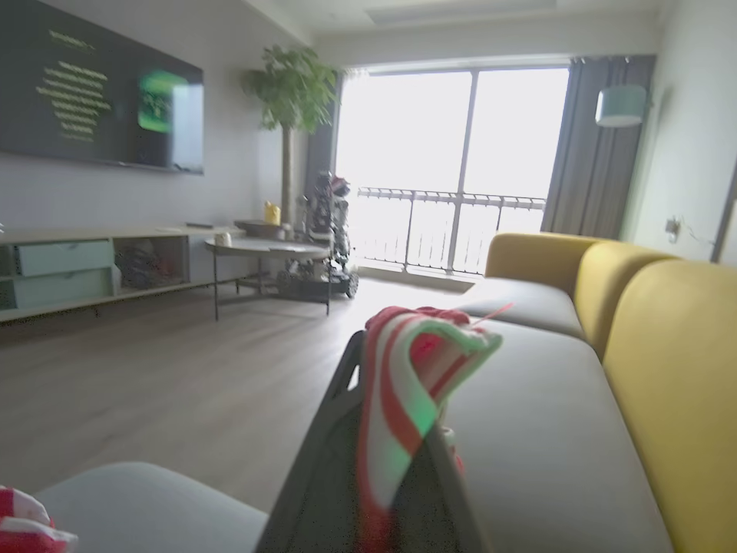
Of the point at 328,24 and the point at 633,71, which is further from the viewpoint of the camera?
the point at 328,24

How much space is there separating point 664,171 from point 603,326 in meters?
1.233

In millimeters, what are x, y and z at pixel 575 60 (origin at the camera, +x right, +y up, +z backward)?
(1595, 1666, -2876)

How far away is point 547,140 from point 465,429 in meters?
3.115

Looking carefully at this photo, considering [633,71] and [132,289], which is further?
[633,71]

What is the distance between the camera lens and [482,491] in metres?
0.571

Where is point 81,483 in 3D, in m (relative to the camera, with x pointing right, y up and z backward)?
(-0.408, -0.295, -0.528)

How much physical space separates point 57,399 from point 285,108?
7.973ft

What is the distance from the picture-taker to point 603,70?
282.4cm

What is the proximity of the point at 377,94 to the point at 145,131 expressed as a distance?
7.171 feet

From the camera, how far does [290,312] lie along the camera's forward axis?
261.0 centimetres

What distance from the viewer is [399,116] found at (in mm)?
3621

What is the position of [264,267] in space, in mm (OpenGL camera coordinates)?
(-856, 70, -3153)

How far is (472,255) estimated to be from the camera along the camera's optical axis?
11.781 ft

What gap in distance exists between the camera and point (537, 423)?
2.525 feet

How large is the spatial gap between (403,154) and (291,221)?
1.266 metres

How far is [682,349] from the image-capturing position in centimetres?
72.5

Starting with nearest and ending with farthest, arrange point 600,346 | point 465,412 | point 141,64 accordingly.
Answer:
1. point 465,412
2. point 600,346
3. point 141,64

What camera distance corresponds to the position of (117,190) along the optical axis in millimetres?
2273

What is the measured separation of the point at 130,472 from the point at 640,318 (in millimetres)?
1225

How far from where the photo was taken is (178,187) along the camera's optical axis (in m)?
2.638

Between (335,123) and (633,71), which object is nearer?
(633,71)

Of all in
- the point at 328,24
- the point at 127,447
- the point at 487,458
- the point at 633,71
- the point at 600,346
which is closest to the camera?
the point at 487,458
